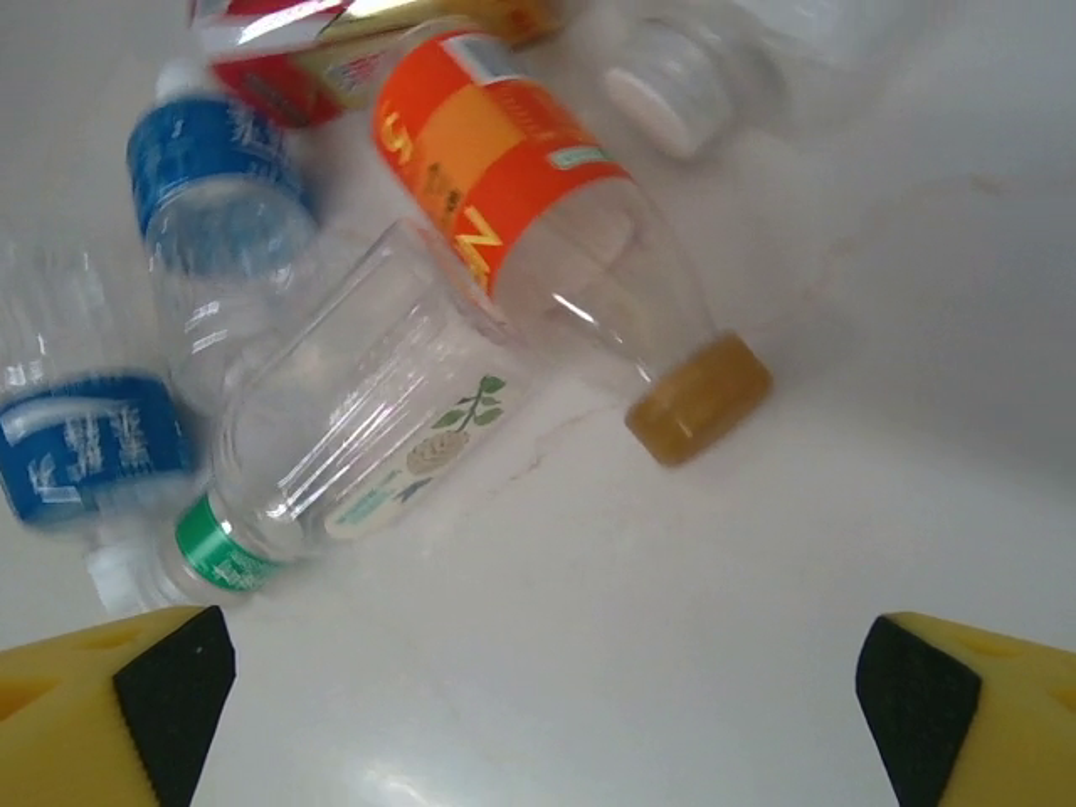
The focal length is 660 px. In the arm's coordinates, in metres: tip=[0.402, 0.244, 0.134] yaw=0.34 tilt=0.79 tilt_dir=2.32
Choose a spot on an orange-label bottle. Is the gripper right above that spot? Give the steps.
Orange-label bottle: at (505, 185)
Spot straight below the gripper: (688, 602)
Gap right in the picture ≈ -0.035 m
Gap up in the picture ≈ 0.114 m
Picture right, in the arm's axes = (cos(yaw), sin(yaw)) = (cos(0.34), sin(0.34)) = (0.943, 0.333)
Picture up, in the arm's axes = (-sin(yaw), cos(yaw)) = (-0.333, 0.943)
Move = gap right × picture right + gap up × picture up = -0.035 × (0.943, 0.333) + 0.114 × (-0.333, 0.943) = (-0.071, 0.096) m
Goal = tip + move = (0.402, 0.244) + (-0.071, 0.096) = (0.331, 0.340) m
Distance to move = √((-0.071)² + 0.096²) = 0.119 m
Lined up (within 0.02 m)? 0.119 ≥ 0.02, so no
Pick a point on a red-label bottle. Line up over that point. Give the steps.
Red-label bottle: at (488, 143)
Spot straight below the gripper: (688, 602)
Gap right in the picture ≈ -0.039 m
Gap up in the picture ≈ 0.128 m
Picture right, in the arm's axes = (cos(yaw), sin(yaw)) = (cos(0.34), sin(0.34)) = (0.943, 0.333)
Picture up, in the arm's axes = (-sin(yaw), cos(yaw)) = (-0.333, 0.943)
Move = gap right × picture right + gap up × picture up = -0.039 × (0.943, 0.333) + 0.128 × (-0.333, 0.943) = (-0.079, 0.108) m
Goal = tip + move = (0.402, 0.244) + (-0.079, 0.108) = (0.323, 0.352) m
Distance to move = √((-0.079)² + 0.108²) = 0.134 m
Lined up already (within 0.02 m)? 0.134 ≥ 0.02, so no
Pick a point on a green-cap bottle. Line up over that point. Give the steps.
Green-cap bottle: at (353, 437)
Spot straight below the gripper: (688, 602)
Gap right in the picture ≈ -0.089 m
Gap up in the picture ≈ 0.047 m
Picture right, in the arm's axes = (cos(yaw), sin(yaw)) = (cos(0.34), sin(0.34)) = (0.943, 0.333)
Picture up, in the arm's axes = (-sin(yaw), cos(yaw)) = (-0.333, 0.943)
Move = gap right × picture right + gap up × picture up = -0.089 × (0.943, 0.333) + 0.047 × (-0.333, 0.943) = (-0.100, 0.015) m
Goal = tip + move = (0.402, 0.244) + (-0.100, 0.015) = (0.302, 0.259) m
Distance to move = √((-0.100)² + 0.015²) = 0.101 m
Lined up already (within 0.02 m)? 0.101 ≥ 0.02, so no
